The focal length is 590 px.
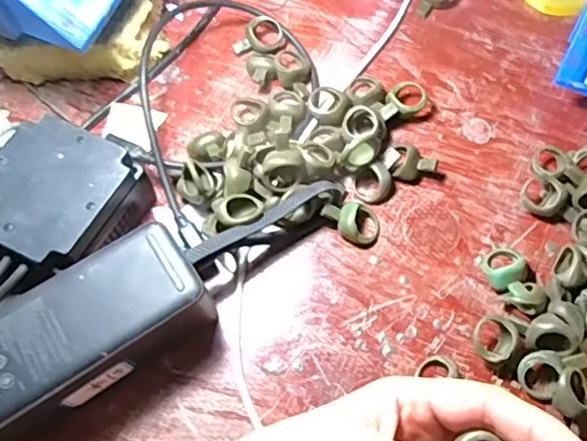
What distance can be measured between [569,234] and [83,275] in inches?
11.14

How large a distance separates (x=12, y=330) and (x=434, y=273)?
227 mm

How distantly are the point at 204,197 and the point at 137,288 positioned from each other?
0.246 ft

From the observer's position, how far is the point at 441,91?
1.340ft

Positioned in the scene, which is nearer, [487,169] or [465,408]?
[465,408]

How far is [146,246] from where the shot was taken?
0.32 meters

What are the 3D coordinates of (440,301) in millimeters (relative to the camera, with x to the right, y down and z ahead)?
(88, 47, 344)

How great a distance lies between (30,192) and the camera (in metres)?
0.34

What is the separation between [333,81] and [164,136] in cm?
12.3

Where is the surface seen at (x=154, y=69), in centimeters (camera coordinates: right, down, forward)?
(-9.7, -10.9, 42.2)

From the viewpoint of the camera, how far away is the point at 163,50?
1.408 feet

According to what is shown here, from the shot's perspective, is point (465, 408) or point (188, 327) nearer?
point (465, 408)

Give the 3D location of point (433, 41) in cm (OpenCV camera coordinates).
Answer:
(10.6, -13.6, 42.7)

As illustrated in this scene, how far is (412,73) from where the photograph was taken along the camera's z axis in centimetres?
41.7

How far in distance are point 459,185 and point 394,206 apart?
1.82 inches

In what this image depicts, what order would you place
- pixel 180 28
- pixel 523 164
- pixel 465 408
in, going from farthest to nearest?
pixel 180 28, pixel 523 164, pixel 465 408

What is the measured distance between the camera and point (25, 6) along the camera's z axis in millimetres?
333

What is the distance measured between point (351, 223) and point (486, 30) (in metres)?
0.20

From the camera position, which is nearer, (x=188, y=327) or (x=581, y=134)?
(x=188, y=327)

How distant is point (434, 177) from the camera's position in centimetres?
38.0

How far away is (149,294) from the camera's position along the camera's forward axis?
0.31 meters

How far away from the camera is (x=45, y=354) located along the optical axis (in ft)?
0.97

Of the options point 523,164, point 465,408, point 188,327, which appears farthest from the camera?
point 523,164
